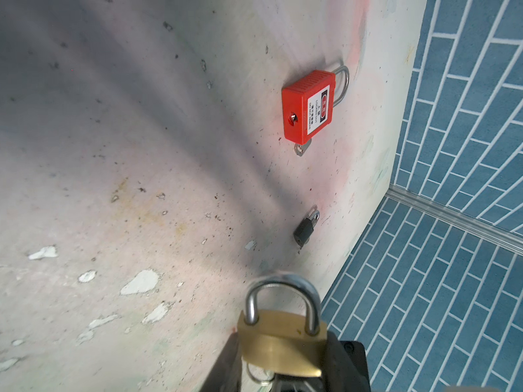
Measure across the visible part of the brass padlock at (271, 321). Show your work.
Physical size ~ 3.6 cm
Opposite edges: (240, 316), (326, 330)
Size in the image = sqrt((326 - 240)**2 + (330 - 316)**2) = 87 px
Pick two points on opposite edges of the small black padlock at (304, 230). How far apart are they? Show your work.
Physical size ~ 5.4 cm
Opposite edges: (296, 242), (319, 212)
Size in the image = sqrt((319 - 296)**2 + (242 - 212)**2) = 38 px
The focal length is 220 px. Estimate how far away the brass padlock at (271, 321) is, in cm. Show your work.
Distance from the camera = focal length * physical size / size in the image = 220 * 3.6 / 87 = 9.1 cm
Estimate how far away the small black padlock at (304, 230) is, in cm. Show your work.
Distance from the camera = focal length * physical size / size in the image = 220 * 5.4 / 38 = 31.3 cm
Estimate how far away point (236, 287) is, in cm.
23.9
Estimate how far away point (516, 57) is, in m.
0.328
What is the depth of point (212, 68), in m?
0.120
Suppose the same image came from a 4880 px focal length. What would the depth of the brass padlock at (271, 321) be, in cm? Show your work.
Distance from the camera = focal length * physical size / size in the image = 4880 * 3.6 / 87 = 201.9 cm
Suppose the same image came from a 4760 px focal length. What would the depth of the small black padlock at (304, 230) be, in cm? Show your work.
Distance from the camera = focal length * physical size / size in the image = 4760 * 5.4 / 38 = 676.4 cm
